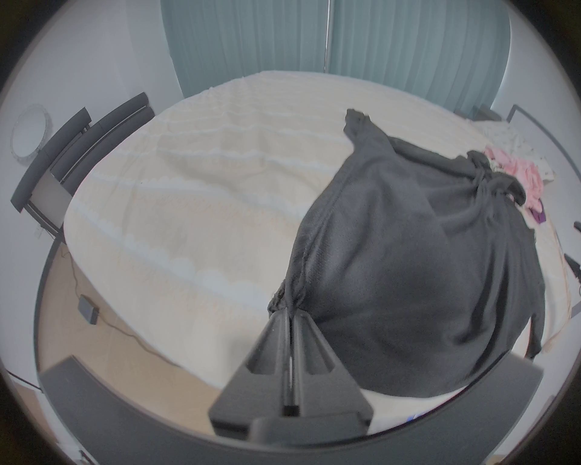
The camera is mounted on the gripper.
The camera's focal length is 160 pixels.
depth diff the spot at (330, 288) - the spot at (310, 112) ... -16.9 cm.
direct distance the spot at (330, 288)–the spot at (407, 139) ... 31.5 cm.
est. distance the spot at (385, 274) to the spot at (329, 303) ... 4.4 cm.
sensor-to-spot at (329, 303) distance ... 9.3 cm.
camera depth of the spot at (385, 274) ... 9.7 cm.
